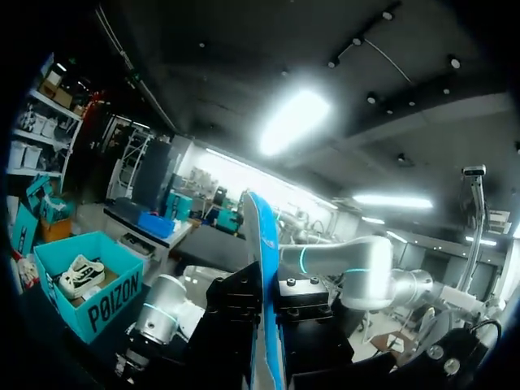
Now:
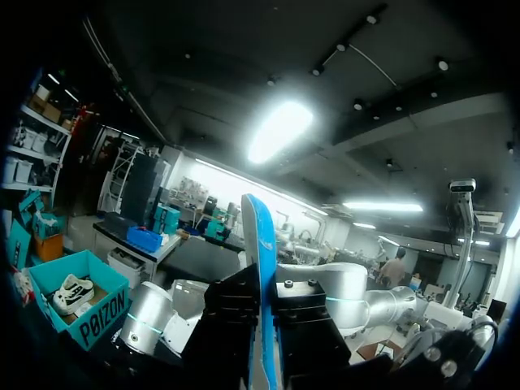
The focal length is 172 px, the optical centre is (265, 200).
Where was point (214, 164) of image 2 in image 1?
[224, 154]
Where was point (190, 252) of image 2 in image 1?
[202, 239]
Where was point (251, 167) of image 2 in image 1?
[263, 158]
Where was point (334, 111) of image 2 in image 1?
[348, 104]
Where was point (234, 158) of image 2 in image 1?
[245, 149]
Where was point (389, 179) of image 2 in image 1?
[400, 174]
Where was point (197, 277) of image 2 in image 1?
[210, 263]
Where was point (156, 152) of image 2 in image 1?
[167, 141]
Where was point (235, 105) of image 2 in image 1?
[249, 95]
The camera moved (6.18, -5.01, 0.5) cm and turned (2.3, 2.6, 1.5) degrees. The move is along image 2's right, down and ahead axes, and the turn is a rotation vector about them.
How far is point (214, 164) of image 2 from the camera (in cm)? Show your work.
Match in image 1: (224, 154)
Lens distortion: small
Corrected for the turn = (224, 154) rotated by (-2.3, -2.6, -1.5) degrees = (215, 162)
Parallax in y = 162 - 164 = -2 px, too small to triangulate
Depth: about 404.3 cm
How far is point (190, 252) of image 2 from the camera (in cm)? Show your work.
Match in image 1: (202, 239)
Lens distortion: too large to triangulate
Depth: about 158.6 cm
